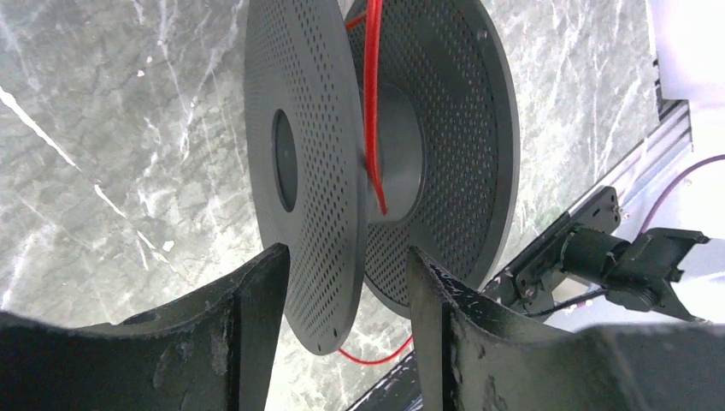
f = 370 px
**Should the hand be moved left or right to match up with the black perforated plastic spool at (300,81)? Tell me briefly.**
Easy: left.

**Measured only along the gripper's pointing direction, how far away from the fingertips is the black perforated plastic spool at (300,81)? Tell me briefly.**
Around 60 millimeters forward.

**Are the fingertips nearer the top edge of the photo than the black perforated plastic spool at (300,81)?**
No.

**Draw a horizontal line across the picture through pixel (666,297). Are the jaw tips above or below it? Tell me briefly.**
The jaw tips appear above pixel (666,297) in the picture.

